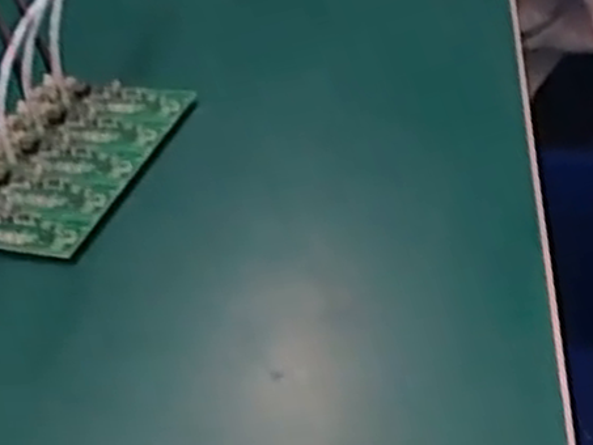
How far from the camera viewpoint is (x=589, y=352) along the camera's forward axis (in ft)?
3.723

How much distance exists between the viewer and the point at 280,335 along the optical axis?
0.325 m

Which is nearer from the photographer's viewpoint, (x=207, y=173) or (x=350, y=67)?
(x=207, y=173)

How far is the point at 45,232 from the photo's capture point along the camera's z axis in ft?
1.266

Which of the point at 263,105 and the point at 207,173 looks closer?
the point at 207,173

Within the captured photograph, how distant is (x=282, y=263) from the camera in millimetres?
356

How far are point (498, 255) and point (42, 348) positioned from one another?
16.2 centimetres

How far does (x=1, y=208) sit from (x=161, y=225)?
0.069 metres

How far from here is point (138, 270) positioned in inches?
14.45

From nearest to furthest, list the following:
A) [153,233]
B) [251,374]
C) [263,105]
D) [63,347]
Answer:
[251,374] < [63,347] < [153,233] < [263,105]

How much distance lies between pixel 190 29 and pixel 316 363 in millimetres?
239

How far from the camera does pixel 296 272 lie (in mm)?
351

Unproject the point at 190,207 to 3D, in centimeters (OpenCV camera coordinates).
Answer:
(-4.1, -0.6, 39.1)

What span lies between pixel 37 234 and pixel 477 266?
16.6cm

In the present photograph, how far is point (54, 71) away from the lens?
450mm

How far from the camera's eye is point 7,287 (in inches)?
14.70

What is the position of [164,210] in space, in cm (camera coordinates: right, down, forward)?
(-5.2, -0.5, 39.2)

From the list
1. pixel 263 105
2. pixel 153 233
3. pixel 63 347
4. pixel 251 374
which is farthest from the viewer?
pixel 263 105

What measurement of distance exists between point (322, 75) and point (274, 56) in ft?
0.100

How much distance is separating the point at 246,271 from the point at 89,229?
7.0cm

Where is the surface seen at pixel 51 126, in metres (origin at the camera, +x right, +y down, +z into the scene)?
(-0.107, -0.042, 0.441)

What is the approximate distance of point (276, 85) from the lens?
18.30 inches

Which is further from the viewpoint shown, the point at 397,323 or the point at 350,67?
the point at 350,67
